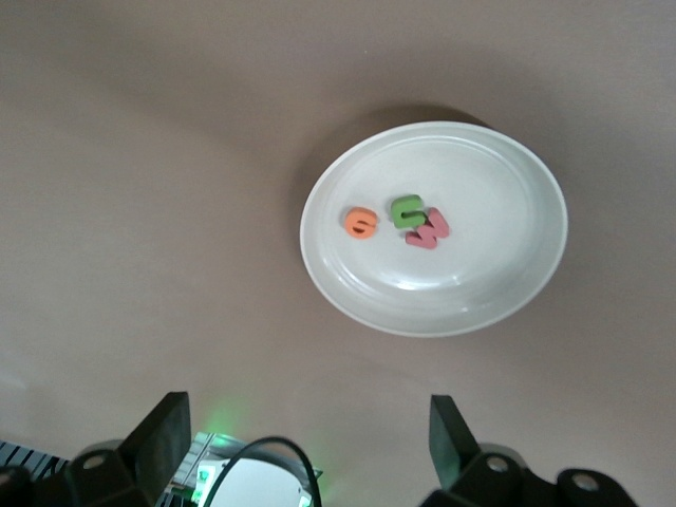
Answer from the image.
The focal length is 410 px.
The point at (207, 200) and the point at (608, 375): which is further from the camera?
(1) the point at (207, 200)
(2) the point at (608, 375)
2
The point at (285, 404) and the point at (661, 255): which is further from the camera?
(1) the point at (285, 404)
(2) the point at (661, 255)
1
The point at (538, 380) and the point at (590, 322): which is further from the camera?
(1) the point at (538, 380)
(2) the point at (590, 322)
1
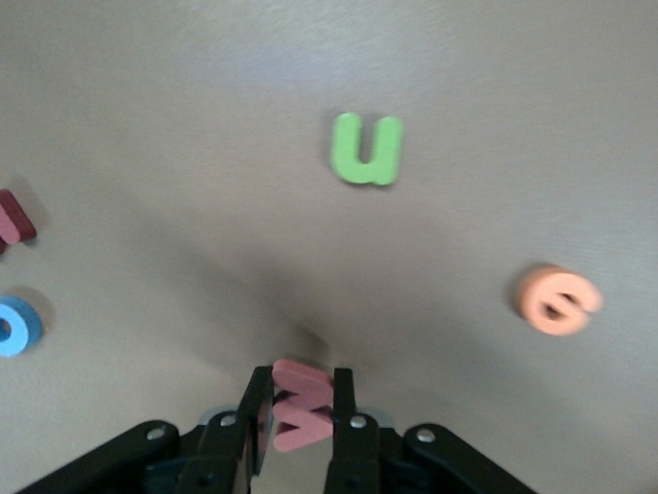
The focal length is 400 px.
The point at (430, 276) and the point at (46, 432): which is further from the camera?
(1) the point at (46, 432)
(2) the point at (430, 276)
1
